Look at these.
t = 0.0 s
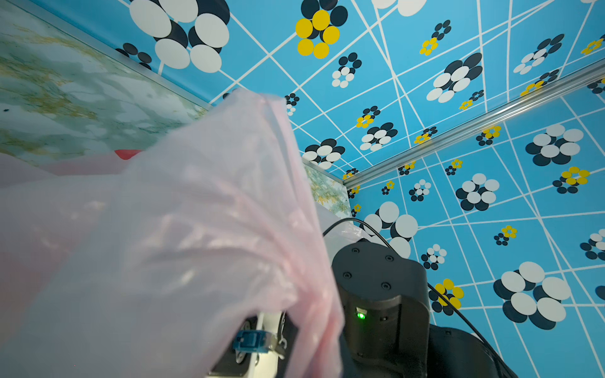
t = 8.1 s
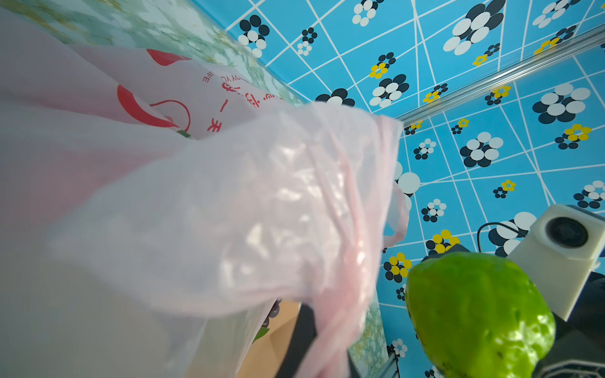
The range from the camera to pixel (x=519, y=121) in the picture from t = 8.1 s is 0.645 meters.
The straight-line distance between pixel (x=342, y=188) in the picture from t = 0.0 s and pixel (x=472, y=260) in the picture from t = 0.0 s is 0.469 meters.
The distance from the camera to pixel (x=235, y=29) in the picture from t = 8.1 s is 0.479 meters.
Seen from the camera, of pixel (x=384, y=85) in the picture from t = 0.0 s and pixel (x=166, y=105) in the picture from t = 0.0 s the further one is pixel (x=384, y=85) in the picture from t = 0.0 s.
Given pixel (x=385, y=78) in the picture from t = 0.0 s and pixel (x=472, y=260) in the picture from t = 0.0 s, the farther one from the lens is pixel (x=472, y=260) in the picture from t = 0.0 s.
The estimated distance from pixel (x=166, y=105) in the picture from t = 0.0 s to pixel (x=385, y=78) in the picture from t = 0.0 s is 0.475 meters.
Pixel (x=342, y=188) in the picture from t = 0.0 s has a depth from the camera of 0.877 meters.
